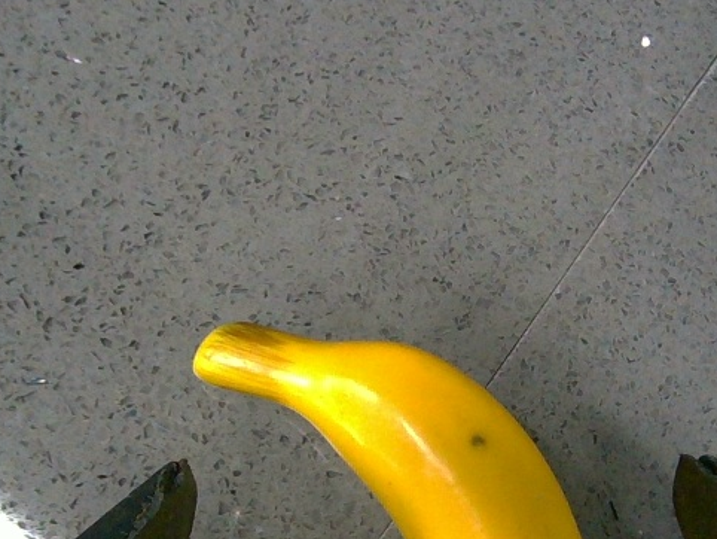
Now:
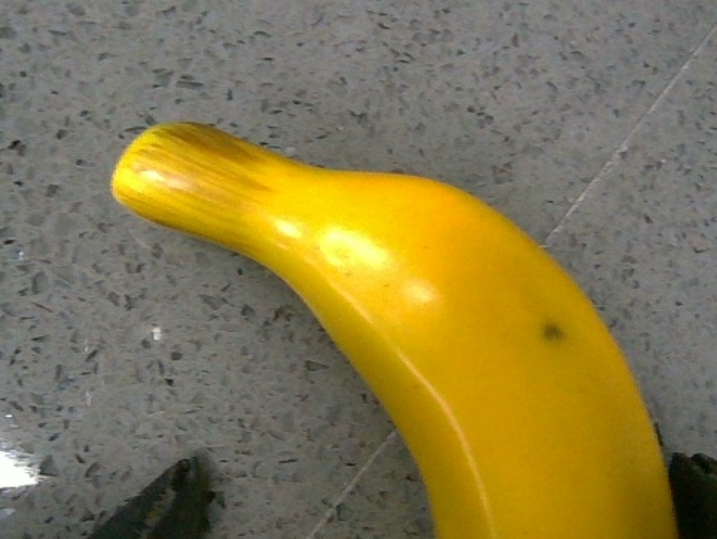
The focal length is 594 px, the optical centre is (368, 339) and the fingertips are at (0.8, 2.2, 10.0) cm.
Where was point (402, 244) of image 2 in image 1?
[377, 390]
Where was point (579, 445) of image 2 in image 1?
[502, 517]
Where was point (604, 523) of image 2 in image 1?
out of view
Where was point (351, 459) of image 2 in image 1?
out of view
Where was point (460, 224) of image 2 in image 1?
[414, 373]
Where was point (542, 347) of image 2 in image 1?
[471, 451]
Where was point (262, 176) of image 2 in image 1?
[285, 353]
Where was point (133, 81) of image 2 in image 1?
[203, 293]
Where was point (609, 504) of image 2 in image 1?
out of view
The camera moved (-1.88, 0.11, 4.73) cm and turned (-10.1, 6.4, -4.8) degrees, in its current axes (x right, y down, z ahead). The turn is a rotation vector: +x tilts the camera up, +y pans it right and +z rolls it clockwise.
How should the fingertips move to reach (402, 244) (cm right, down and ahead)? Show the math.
Match in image 1: (377, 390)
Lens distortion: small
Without the rotation = (377, 390) rotated by (10.1, -6.4, 4.8) degrees = (310, 283)
Shift in x = 310 − 402 = -92 px
Pixels from centre = 310 − 368 = -58 px
Depth = (focal length × move right − pixels from centre × move ahead) ÷ shift = (594 × (-1.88) − (-58) × 4.73) ÷ (-92) = (-1116.72 − (-274.34)) ÷ (-92) = -842.38 ÷ (-92) = 9.2 cm
Right of the camera = (x − centre x) × depth ÷ focal length = (402 − 368) × 9.2 ÷ 594 = 0.5 cm
Down from the camera = (y − centre y) × depth ÷ focal length = (244 − 339) × 9.2 ÷ 594 = -1.5 cm
From the fingertips = (right, down, depth) − fingertips = (0.5, -1.5, 9.2) − (0.8, 2.2, 10.0) = (-0.3, -3.7, -0.8) cm
Between the fingers? no
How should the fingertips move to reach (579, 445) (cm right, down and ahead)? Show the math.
Match in image 1: (502, 517)
Lens distortion: small
Without the rotation = (502, 517) rotated by (10.1, -6.4, 4.8) degrees = (420, 413)
Shift in x = 420 − 579 = -159 px
Pixels from centre = 420 − 368 = 52 px
Depth = (focal length × move right − pixels from centre × move ahead) ÷ shift = (594 × (-1.88) − 52 × 4.73) ÷ (-159) = (-1116.72 − 245.96) ÷ (-159) = -1362.68 ÷ (-159) = 8.6 cm
Right of the camera = (x − centre x) × depth ÷ focal length = (579 − 368) × 8.6 ÷ 594 = 3.1 cm
Down from the camera = (y − centre y) × depth ÷ focal length = (445 − 339) × 8.6 ÷ 594 = 1.5 cm
From the fingertips = (right, down, depth) − fingertips = (3.1, 1.5, 8.6) − (0.8, 2.2, 10.0) = (2.3, -0.7, -1.4) cm
Between the fingers? maybe
